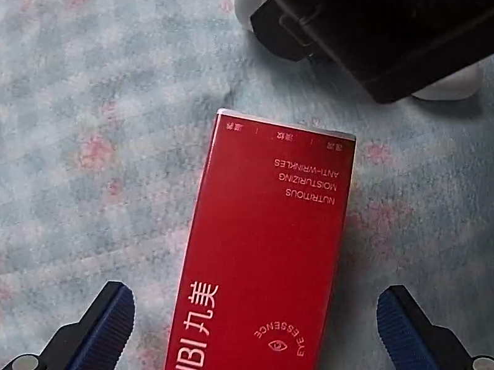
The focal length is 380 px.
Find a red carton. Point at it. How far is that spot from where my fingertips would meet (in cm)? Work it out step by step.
Where the fingertips would meet: pixel (255, 288), depth ≈ 13.1 cm
Red carton: pixel (262, 255), depth ≈ 9.9 cm
Forward = object depth - fingertip depth = 9.9 - 13.1 = -3.2 cm
Right of the fingertips ≈ 0.2 cm
Down from the fingertips ≈ -1.7 cm
Total distance = sqrt(forward^2 + right^2 + down^2) = sqrt((-3.2)^2 + 0.2^2 + (-1.7)^2) = 3.6 cm
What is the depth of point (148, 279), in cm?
13.3
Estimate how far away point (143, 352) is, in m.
0.13
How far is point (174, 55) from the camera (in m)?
0.14
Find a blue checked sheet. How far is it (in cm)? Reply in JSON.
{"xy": [0, 66], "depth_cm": 13.7}
